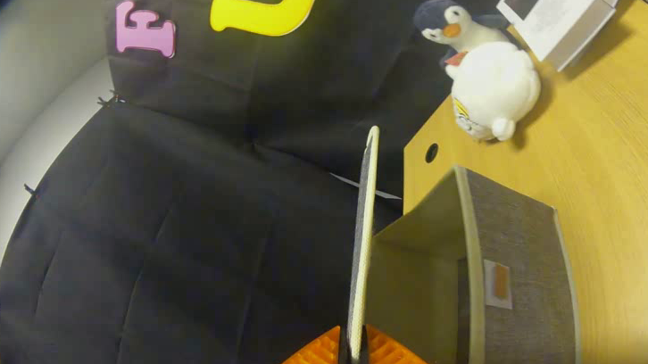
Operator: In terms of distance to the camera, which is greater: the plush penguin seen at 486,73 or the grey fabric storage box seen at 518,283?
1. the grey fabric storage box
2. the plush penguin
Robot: 2.
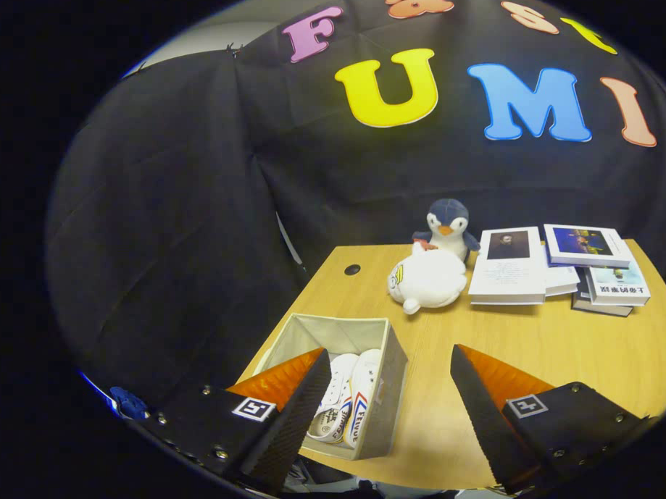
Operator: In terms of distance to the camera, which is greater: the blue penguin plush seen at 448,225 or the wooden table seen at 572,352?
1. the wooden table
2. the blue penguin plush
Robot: 2.
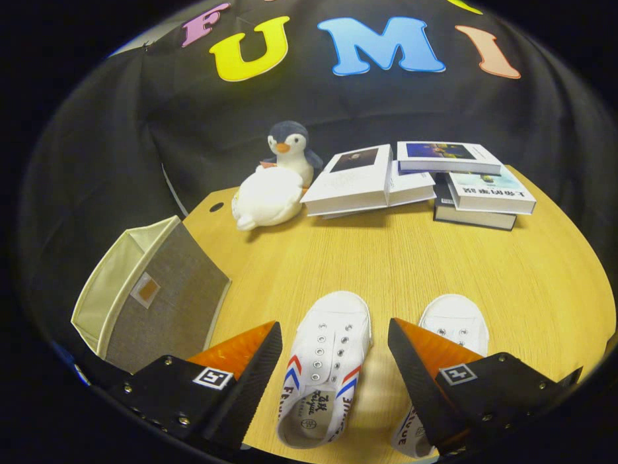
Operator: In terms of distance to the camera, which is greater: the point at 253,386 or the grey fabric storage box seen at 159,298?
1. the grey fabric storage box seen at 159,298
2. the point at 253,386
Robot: 1.
